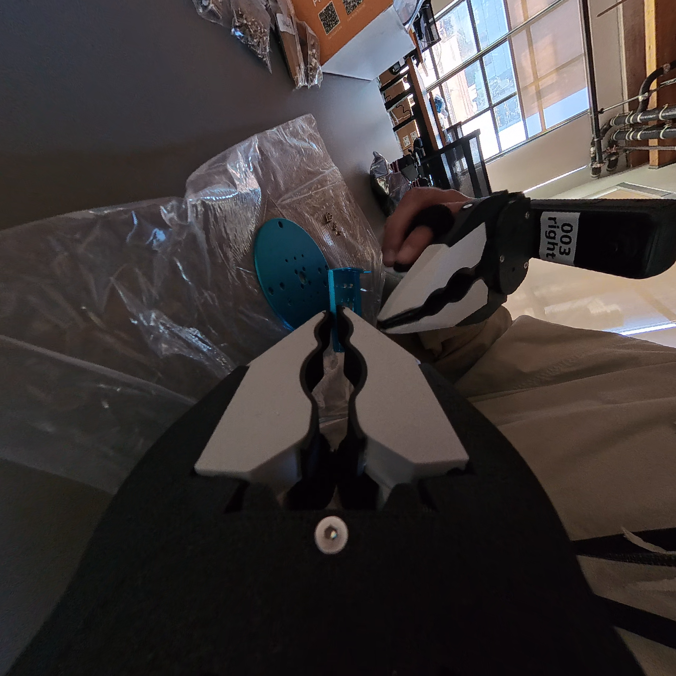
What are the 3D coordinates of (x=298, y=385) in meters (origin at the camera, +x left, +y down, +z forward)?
(0.012, 0.015, 0.087)

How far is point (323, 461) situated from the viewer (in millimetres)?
164

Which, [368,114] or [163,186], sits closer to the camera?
[163,186]

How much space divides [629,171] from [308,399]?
659.0 centimetres

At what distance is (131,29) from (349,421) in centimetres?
18.6

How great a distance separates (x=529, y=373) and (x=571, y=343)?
0.217 feet

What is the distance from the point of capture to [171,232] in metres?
0.100

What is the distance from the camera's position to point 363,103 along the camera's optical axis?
17.35 inches

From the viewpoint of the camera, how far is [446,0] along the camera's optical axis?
168.92 inches

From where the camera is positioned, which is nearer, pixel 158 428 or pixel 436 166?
pixel 158 428

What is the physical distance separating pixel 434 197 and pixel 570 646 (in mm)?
247

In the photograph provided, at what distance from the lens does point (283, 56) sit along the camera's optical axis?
0.241 metres

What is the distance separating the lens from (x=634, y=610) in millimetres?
207

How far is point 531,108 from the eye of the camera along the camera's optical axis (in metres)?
4.728

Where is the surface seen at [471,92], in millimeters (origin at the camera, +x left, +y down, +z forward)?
(-2291, -4200, 4851)

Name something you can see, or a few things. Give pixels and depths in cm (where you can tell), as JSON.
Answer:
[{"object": "orange box", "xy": [344, 22], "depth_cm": 26.4}, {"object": "clear plastic bag", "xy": [183, 274]}, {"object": "round blue disc", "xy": [289, 270], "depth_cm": 17.8}, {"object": "blue U-shaped bracket", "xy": [345, 289], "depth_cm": 15.1}]

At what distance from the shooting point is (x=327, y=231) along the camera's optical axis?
0.237 m

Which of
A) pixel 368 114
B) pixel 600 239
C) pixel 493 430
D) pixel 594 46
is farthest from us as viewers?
pixel 594 46
